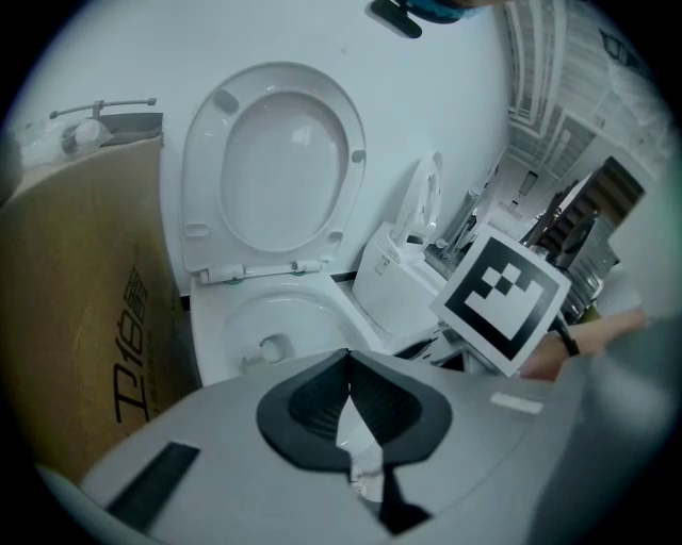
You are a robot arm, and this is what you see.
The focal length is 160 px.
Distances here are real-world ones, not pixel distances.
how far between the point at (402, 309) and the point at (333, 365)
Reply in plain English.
The 3D distance between the point at (402, 309) and the point at (333, 365) comes to 86.1cm.

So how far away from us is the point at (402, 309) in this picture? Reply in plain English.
The photo places the point at (402, 309) at a depth of 85.6cm.

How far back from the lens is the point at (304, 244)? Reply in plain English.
The distance from the camera to the point at (304, 244) is 36.9cm.

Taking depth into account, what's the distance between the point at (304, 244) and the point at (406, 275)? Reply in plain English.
The point at (304, 244) and the point at (406, 275) are 58.7cm apart.

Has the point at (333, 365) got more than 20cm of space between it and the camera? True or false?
False.

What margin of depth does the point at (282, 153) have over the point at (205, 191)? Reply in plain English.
The front-to-back separation from the point at (205, 191) back to the point at (282, 153) is 5.5cm.

